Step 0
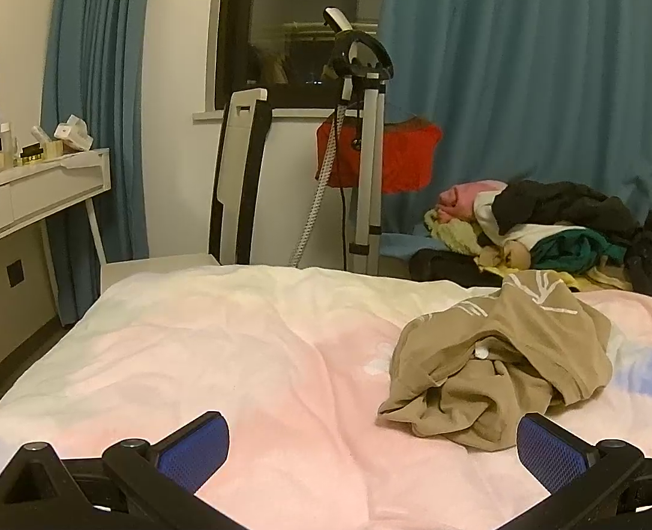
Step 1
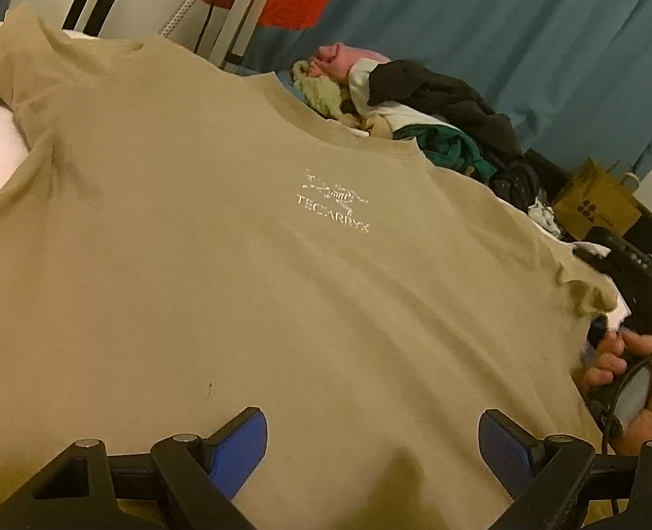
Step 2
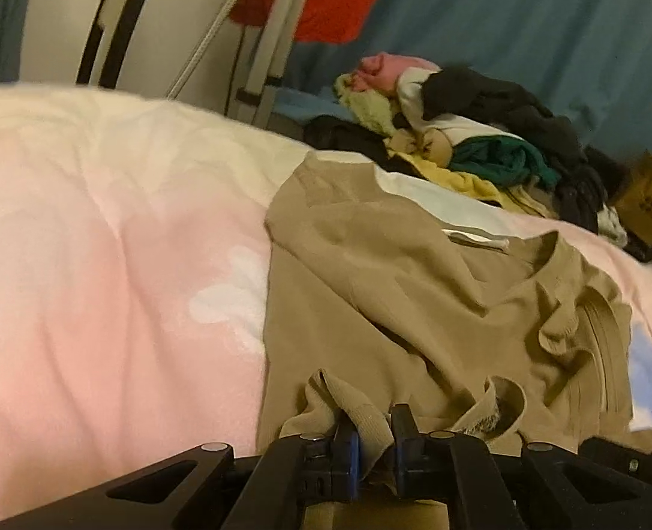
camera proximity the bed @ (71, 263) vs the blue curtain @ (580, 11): bed
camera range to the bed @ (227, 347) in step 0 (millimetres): 444
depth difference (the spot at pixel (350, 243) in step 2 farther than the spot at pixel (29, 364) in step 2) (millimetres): 92
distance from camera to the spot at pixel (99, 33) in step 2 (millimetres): 926
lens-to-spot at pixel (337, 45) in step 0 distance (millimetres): 873
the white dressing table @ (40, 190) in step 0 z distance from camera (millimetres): 1140
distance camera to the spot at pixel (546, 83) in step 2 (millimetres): 1252
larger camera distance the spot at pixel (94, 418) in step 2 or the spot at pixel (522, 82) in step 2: spot at pixel (522, 82) in step 2
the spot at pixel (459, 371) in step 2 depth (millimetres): 191
